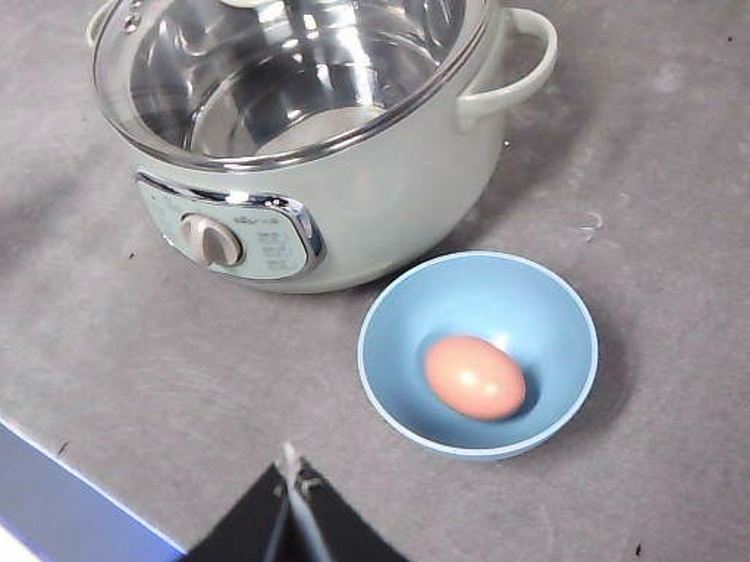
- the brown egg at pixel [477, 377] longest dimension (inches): 2
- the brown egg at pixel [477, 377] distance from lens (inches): 14
